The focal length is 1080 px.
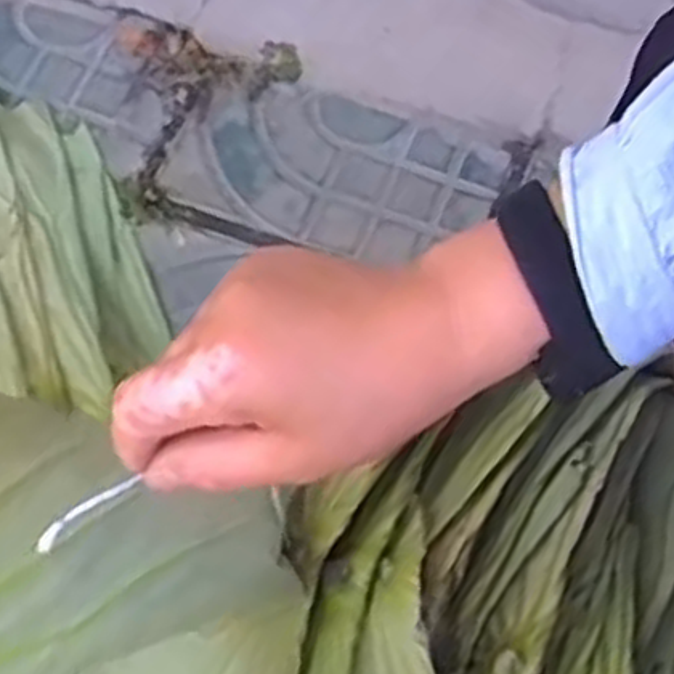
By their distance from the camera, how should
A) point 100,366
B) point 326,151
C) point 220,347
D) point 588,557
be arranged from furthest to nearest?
point 326,151
point 100,366
point 588,557
point 220,347

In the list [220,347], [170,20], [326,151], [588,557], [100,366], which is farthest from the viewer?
[170,20]

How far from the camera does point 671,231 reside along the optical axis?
367mm

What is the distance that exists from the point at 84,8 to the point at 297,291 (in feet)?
2.446

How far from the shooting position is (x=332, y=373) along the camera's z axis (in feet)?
1.208

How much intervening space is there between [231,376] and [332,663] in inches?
9.26

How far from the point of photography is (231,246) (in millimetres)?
935

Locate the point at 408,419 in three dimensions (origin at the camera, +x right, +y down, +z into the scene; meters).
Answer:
(0.025, 0.028, 0.379)

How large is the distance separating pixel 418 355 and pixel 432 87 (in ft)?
2.160

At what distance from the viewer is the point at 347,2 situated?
3.200ft

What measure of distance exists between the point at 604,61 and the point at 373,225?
0.797 feet

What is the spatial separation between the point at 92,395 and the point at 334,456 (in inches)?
19.71

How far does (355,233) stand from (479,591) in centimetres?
40.3

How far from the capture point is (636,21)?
0.876m

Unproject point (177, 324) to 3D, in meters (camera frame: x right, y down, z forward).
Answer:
(-0.132, -0.012, 0.940)

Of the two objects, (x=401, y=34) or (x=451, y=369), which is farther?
(x=401, y=34)

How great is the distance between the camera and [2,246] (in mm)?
929

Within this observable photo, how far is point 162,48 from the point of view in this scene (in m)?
0.996

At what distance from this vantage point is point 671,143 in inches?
14.06

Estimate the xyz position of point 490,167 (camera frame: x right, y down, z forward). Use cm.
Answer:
(13.3, -14.7, 92.2)

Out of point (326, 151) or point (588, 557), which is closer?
point (588, 557)

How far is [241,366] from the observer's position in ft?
1.185

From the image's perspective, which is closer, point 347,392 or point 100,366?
point 347,392
